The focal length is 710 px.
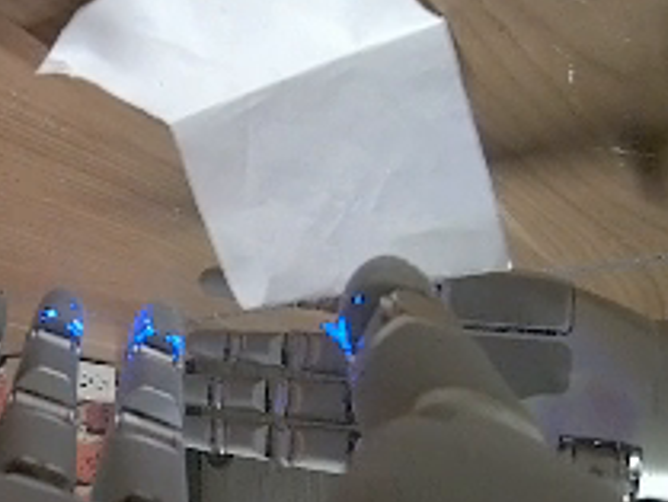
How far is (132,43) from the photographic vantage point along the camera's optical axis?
0.220 metres

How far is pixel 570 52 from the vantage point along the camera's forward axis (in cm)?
26.7

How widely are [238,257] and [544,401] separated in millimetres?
130

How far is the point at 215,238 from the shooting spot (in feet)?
0.945

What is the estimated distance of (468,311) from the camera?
1.058ft

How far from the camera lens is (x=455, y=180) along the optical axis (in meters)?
0.253

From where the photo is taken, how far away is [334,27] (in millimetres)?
229

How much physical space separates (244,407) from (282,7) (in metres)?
0.187

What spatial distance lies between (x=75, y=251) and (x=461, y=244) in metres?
0.256

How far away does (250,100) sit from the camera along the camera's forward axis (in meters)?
0.262

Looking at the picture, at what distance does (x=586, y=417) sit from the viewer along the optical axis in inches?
12.30

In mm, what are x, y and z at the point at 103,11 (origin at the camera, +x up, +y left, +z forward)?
(65, 67, 202)

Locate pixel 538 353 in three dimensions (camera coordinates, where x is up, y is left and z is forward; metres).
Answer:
(-0.038, -0.073, 0.318)

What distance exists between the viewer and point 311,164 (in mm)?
264

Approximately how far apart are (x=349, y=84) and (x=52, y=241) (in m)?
0.231

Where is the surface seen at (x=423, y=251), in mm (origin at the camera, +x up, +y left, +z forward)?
(-1, -26, 266)
